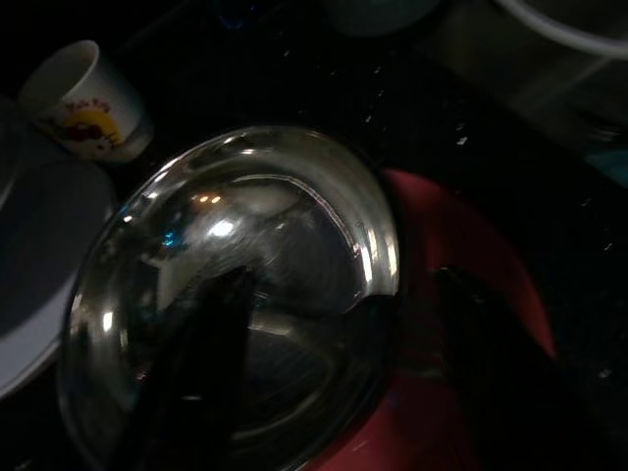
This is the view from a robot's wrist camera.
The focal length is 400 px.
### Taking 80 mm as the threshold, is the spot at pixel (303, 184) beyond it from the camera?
yep

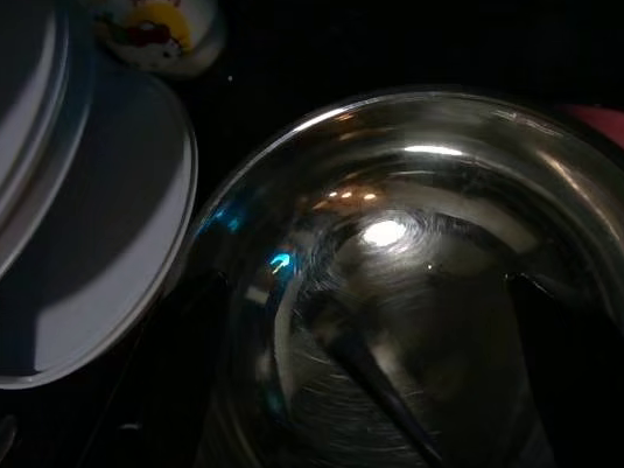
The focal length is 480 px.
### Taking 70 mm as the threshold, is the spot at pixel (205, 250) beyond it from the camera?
yep

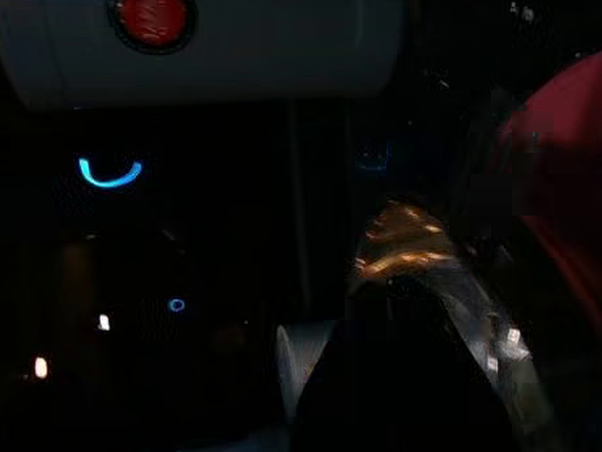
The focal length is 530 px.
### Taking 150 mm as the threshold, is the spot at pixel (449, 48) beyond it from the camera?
yep

